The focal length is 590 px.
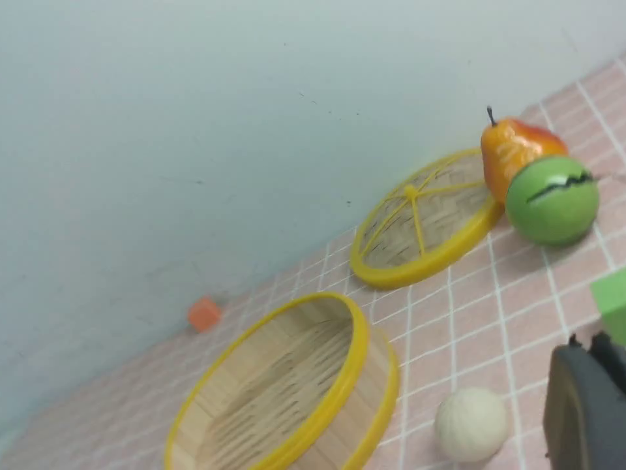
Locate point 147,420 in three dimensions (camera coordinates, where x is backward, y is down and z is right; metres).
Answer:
(-0.828, 0.254, -0.227)

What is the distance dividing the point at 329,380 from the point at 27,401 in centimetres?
83.2

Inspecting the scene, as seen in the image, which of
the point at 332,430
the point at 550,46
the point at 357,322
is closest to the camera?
the point at 332,430

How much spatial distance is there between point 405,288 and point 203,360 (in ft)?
1.168

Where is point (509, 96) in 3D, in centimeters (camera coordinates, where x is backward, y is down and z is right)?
(-73.0, -17.3, 24.6)

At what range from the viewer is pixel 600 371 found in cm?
9.4

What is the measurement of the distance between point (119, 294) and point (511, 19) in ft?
2.283

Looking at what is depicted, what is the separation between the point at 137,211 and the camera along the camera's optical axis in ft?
2.840

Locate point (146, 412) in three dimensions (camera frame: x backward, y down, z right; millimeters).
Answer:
(-848, 250, -233)

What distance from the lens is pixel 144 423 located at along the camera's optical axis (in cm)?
82.4

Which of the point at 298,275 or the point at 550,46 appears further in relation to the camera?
the point at 298,275

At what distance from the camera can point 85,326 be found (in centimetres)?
101.0

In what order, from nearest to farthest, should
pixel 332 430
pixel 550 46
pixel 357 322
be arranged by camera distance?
1. pixel 332 430
2. pixel 357 322
3. pixel 550 46

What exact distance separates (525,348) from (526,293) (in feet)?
0.204

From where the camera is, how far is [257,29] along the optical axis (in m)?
0.708

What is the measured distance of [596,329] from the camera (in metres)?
0.423

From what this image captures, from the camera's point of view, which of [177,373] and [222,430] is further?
[177,373]

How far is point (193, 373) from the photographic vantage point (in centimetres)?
83.8

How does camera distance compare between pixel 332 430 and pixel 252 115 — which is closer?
pixel 332 430

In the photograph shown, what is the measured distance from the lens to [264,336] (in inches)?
25.77

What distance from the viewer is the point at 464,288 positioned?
1.854 feet

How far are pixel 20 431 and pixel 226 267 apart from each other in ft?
1.953

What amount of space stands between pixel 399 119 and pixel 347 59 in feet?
0.332
